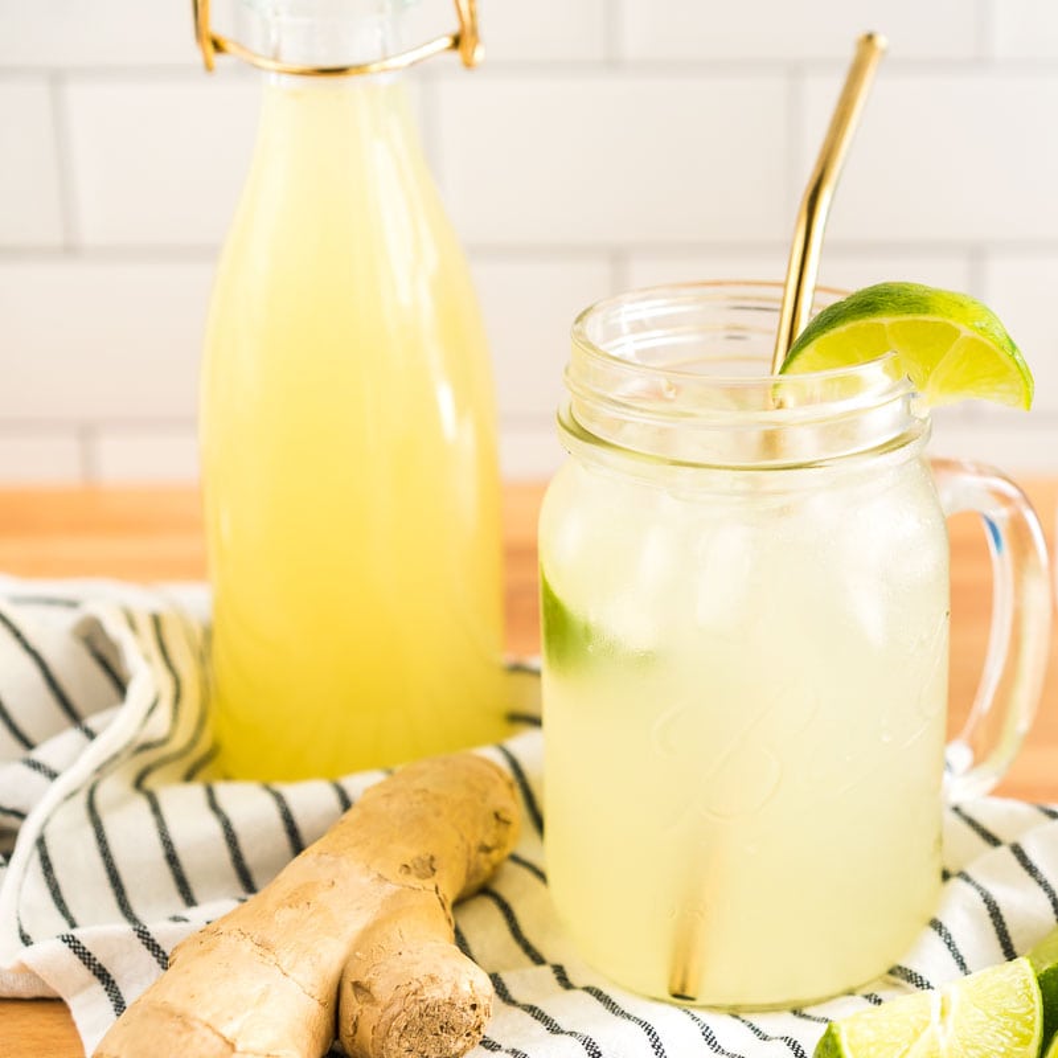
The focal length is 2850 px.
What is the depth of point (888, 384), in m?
0.55
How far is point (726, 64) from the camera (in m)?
0.80
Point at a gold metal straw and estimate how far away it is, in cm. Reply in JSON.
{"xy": [786, 327], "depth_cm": 55.9}
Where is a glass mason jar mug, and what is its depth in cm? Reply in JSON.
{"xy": [755, 652], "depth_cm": 54.9}
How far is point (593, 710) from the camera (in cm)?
56.6
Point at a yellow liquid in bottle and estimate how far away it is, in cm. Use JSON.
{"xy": [349, 452], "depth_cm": 61.3}
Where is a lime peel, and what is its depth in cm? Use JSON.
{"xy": [922, 343], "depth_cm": 55.3}
